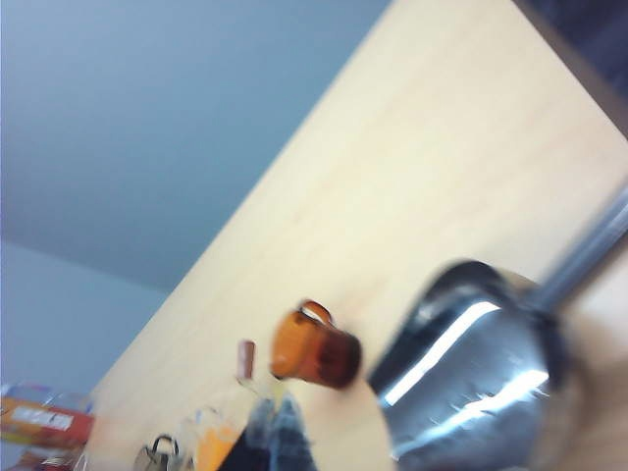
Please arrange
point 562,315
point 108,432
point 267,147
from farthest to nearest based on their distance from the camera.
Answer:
1. point 267,147
2. point 108,432
3. point 562,315

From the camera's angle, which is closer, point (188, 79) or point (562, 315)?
point (562, 315)

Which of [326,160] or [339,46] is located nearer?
[326,160]

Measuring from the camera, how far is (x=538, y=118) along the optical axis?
0.317 metres

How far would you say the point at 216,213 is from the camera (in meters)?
2.124

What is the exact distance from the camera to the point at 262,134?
5.797ft

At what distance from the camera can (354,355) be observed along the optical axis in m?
0.378

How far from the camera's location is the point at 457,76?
0.413 meters

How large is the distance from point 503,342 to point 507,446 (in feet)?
0.161

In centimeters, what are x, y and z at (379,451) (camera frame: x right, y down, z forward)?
(4.4, 16.0, 33.0)

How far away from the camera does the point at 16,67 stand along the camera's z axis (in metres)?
1.550

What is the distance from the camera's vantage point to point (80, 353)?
230.1cm

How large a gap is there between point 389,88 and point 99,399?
3.702 ft

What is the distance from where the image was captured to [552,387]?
19.9 cm

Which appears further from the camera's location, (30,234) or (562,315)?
(30,234)

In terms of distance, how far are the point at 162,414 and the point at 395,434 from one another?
58.5 centimetres

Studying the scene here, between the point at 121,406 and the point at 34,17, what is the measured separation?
1.244 metres

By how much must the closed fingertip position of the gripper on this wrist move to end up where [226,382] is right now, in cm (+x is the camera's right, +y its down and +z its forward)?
(-11.5, 15.9, 49.8)

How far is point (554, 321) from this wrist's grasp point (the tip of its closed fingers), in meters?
0.164

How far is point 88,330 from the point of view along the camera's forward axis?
239.1cm

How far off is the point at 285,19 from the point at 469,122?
123.9cm

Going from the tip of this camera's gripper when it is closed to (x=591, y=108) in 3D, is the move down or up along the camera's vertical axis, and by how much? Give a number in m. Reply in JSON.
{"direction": "up", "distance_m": 0.117}

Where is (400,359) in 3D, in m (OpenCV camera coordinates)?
(0.055, 0.085, 0.304)

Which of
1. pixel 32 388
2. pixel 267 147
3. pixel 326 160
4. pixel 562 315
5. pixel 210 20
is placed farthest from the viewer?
pixel 267 147

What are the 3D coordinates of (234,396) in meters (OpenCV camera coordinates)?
(-0.107, 0.204, 0.560)

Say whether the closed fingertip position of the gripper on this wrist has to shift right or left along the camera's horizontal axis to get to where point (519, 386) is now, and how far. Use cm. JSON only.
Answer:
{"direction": "right", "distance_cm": 10.5}

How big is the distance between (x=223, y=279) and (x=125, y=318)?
2.055m
